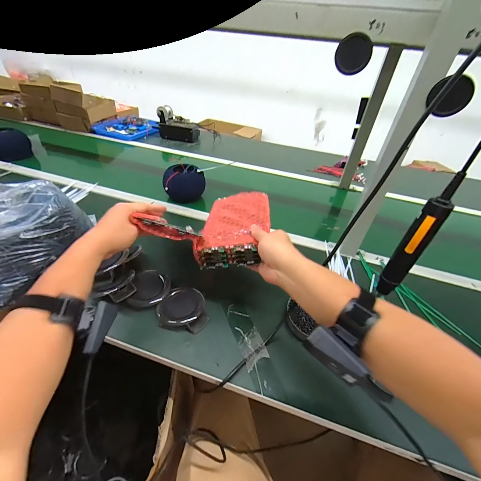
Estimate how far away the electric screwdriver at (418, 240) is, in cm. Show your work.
Edge pixels: (444, 199), (378, 296)
Actual size across the view: about 18.4 cm
Size in the image = sqrt((444 - 378)^2 + (296 - 199)^2) = 117 px
Focal length: about 240 px
Depth = focal length * actual size / size in the image = 240 * 18.4 / 117 = 37.7 cm
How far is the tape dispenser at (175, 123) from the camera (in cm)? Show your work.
Edge pixels: (156, 111), (198, 139)
Actual size across the view: about 26.4 cm
Size in the image = sqrt((198 - 156)^2 + (139 - 111)^2) = 50 px
Depth = focal length * actual size / size in the image = 240 * 26.4 / 50 = 126.7 cm
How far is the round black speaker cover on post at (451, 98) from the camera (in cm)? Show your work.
Edge pixels: (427, 95), (473, 95)
Actual size across the view: about 8.3 cm
Size in the image = 473 - 427 = 46 px
Depth = focal length * actual size / size in the image = 240 * 8.3 / 46 = 43.3 cm
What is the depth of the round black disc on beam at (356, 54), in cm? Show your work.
Edge pixels: (353, 32), (353, 75)
Actual size across the view: about 7.9 cm
Size in the image = 75 - 32 = 43 px
Depth = focal length * actual size / size in the image = 240 * 7.9 / 43 = 44.1 cm
